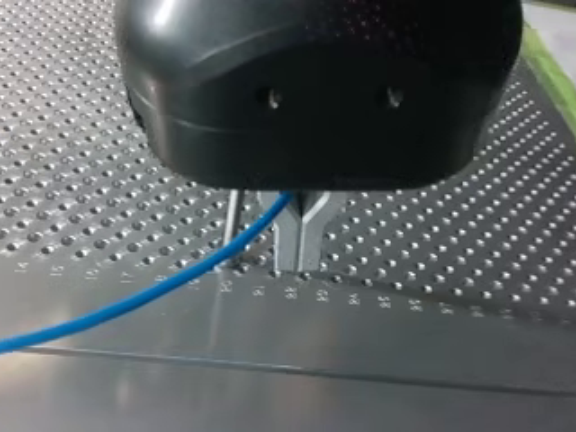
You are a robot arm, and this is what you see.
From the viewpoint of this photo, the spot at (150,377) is 274 millimeters away.
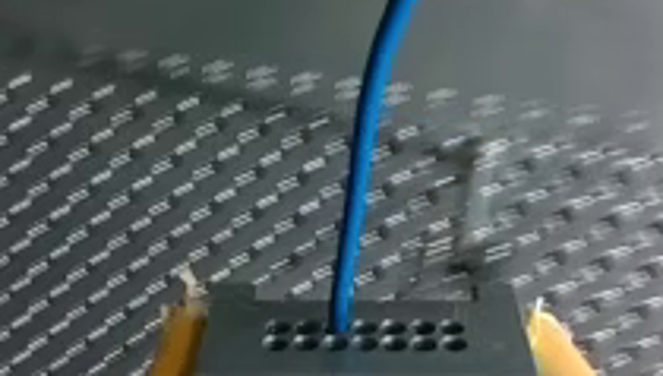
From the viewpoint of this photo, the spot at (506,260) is 422 millimeters away.
